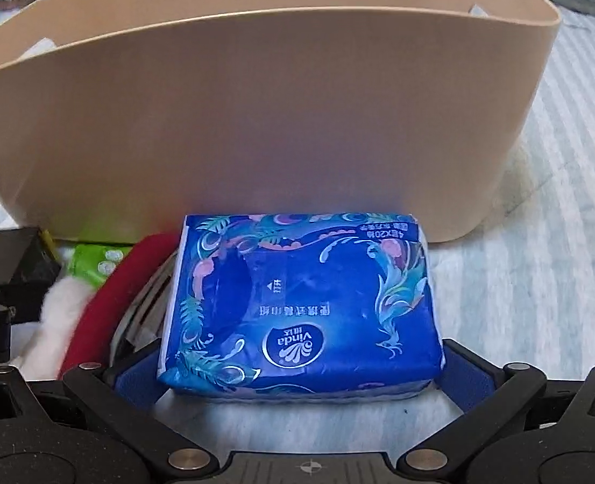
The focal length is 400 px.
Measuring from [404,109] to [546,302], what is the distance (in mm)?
117

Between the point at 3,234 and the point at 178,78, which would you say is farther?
the point at 3,234

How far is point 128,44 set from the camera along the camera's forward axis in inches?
4.04

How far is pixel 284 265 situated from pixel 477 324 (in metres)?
0.089

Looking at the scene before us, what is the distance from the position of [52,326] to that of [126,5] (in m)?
0.253

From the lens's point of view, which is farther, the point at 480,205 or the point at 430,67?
the point at 480,205

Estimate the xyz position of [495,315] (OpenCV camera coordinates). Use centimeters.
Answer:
(8.8, 3.3, 16.3)

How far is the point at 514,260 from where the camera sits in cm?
17.9

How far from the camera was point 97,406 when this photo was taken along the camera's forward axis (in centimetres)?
7.1

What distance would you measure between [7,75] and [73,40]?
0.617 feet

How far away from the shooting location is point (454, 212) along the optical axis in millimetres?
166

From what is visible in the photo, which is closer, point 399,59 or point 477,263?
point 399,59

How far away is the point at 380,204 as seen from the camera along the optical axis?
15.8 centimetres

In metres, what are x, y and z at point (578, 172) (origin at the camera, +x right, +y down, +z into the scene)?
(0.183, -0.047, 0.214)

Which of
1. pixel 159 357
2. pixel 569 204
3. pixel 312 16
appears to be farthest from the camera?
pixel 569 204

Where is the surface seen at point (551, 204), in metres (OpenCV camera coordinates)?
(0.146, -0.022, 0.198)

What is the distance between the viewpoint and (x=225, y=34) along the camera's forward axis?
10.2cm

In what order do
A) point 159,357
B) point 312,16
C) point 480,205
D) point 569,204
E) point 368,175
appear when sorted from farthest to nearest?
point 569,204 → point 480,205 → point 368,175 → point 159,357 → point 312,16

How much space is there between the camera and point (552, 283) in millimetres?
168

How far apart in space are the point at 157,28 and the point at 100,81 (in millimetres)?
29

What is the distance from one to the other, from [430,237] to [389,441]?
0.093m

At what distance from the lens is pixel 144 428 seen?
0.066 m

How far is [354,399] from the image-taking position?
14.5cm
